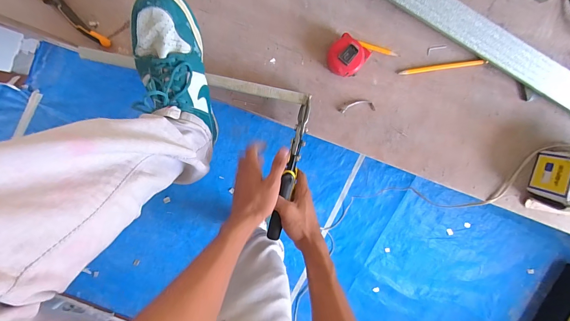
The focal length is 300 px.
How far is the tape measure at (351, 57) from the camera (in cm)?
53.3
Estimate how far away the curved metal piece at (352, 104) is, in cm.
55.6
